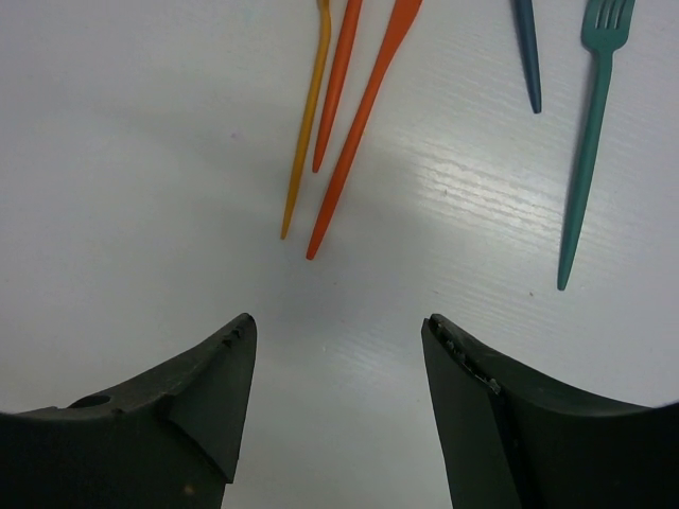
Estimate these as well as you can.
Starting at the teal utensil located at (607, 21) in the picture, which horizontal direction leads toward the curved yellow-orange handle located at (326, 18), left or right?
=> Left
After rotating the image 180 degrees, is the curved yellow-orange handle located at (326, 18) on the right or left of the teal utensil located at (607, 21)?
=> Right
